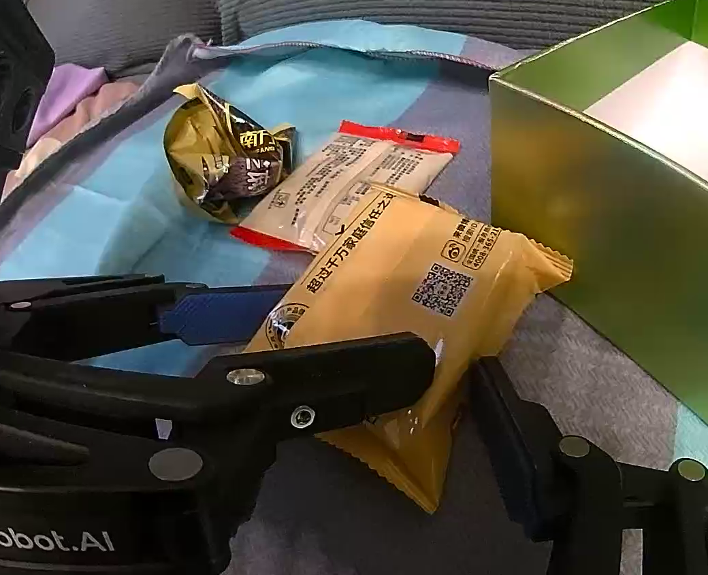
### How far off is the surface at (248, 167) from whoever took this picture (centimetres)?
17.9 cm

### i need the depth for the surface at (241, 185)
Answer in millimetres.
182 mm

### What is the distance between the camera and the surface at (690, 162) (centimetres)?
14.9 cm

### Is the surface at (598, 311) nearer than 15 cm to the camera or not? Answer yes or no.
yes

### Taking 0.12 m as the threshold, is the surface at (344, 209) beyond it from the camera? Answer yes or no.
yes

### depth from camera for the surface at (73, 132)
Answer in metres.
0.369 m

